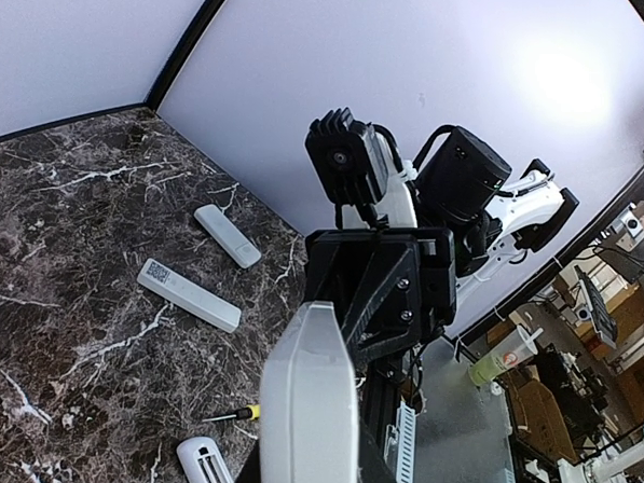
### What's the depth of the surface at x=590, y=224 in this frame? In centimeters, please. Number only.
73.2

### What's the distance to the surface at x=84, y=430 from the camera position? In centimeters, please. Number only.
27.0

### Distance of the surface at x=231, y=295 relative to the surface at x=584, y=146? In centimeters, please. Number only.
79.6

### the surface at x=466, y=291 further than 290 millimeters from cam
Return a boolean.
true

